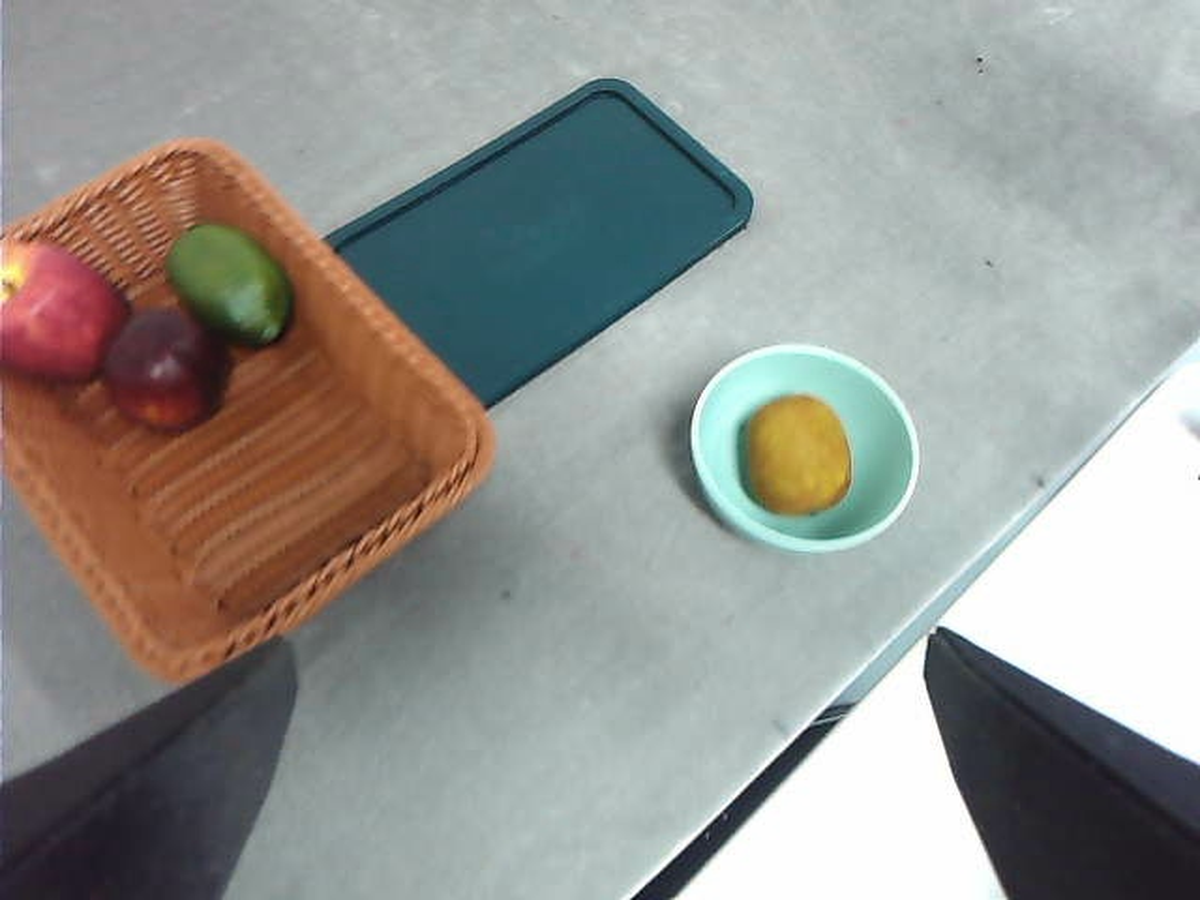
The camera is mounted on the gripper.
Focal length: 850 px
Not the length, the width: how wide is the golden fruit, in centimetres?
5.8 cm
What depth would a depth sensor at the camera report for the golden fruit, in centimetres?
46.0 cm
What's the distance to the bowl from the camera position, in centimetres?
48.7 cm
